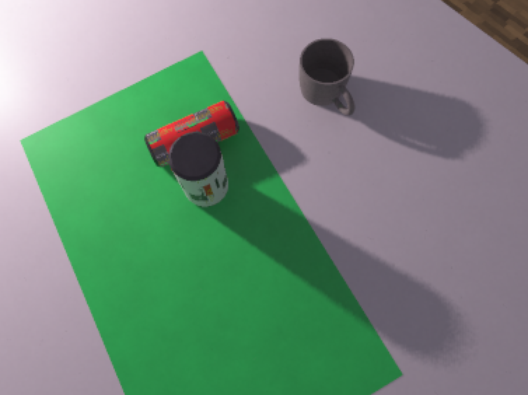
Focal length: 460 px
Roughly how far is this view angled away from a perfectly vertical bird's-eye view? Roughly 17°.
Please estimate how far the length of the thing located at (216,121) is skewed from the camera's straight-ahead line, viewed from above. Roughly 65°.
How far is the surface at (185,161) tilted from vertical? Roughly 90°.
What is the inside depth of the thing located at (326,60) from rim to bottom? Roughly 67 mm.
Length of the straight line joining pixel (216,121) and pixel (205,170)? Roughly 124 mm.
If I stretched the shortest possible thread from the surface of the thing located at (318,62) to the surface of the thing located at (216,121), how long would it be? Roughly 111 mm.
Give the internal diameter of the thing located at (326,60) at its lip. Roughly 71 mm.
